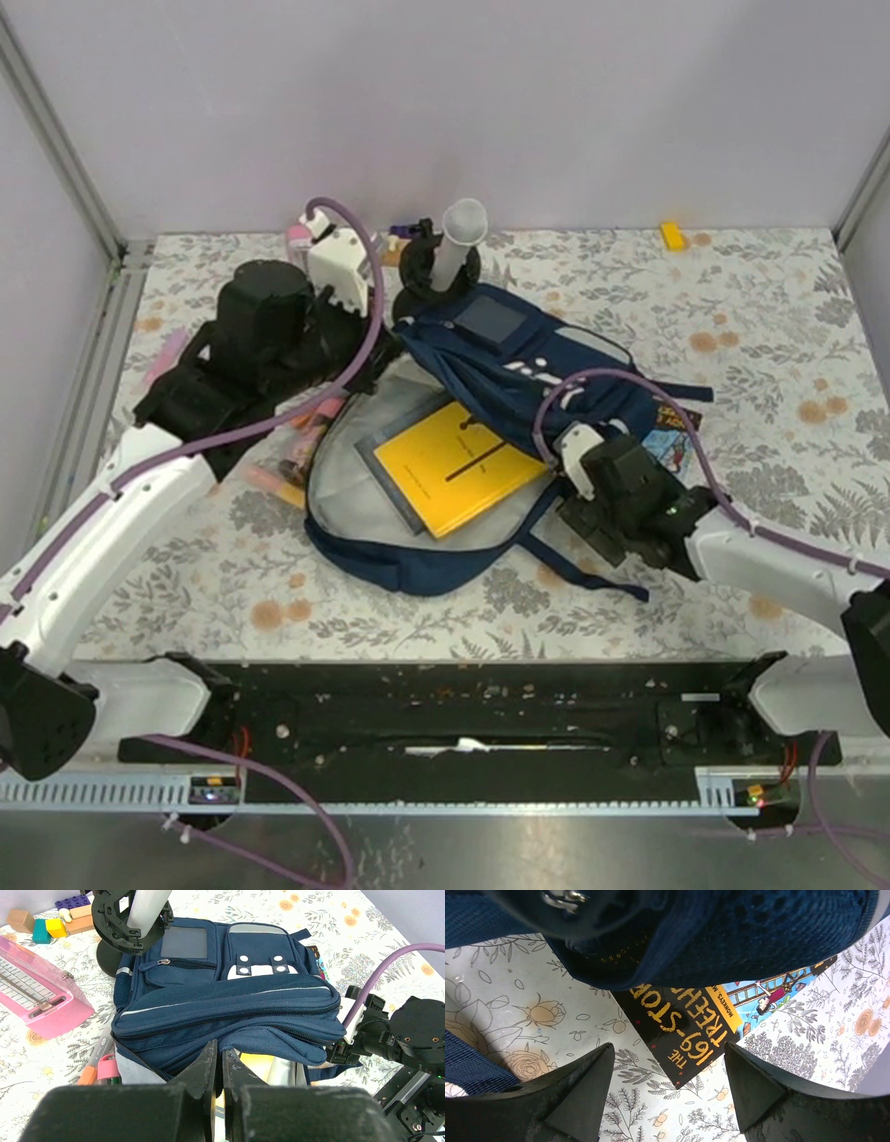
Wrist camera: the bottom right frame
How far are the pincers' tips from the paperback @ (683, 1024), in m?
0.021
